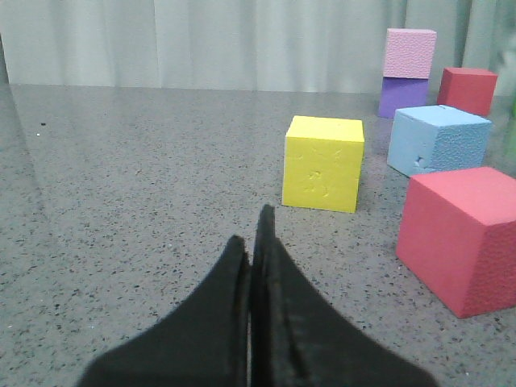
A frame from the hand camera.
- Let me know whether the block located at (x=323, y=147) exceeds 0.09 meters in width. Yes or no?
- no
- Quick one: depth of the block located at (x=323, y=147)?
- ~303 millimeters
